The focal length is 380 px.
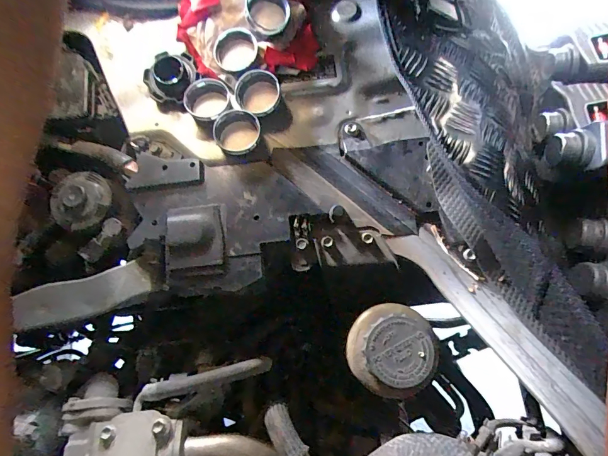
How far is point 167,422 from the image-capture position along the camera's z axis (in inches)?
13.79

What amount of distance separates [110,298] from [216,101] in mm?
250

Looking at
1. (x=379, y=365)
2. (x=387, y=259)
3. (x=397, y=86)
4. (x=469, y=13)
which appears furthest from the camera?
(x=469, y=13)

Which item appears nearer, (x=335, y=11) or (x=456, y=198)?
(x=456, y=198)

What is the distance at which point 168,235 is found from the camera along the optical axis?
0.388 metres

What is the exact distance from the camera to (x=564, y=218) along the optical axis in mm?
520

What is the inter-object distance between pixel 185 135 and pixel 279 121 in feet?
0.362

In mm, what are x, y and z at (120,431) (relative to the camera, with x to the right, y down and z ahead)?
(-169, 188, 349)

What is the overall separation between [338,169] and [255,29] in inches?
7.73

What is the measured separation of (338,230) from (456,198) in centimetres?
12.0

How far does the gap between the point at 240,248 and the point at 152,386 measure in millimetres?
159

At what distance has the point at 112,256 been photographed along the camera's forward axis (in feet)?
1.328

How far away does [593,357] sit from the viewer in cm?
30.3

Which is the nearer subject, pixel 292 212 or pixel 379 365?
pixel 379 365

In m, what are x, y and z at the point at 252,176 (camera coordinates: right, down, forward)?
(-0.055, -0.056, 0.407)

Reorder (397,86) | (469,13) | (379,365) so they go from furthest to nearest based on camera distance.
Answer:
1. (469,13)
2. (397,86)
3. (379,365)

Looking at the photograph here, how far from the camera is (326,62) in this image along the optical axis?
45.1 cm

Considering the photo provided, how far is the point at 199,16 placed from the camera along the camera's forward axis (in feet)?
1.497

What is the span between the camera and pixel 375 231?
389mm

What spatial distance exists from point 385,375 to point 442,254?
0.431 feet

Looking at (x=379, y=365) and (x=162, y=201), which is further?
(x=162, y=201)

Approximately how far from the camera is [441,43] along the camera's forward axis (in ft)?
1.482

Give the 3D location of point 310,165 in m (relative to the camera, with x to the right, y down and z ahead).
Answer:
(0.007, -0.069, 0.415)
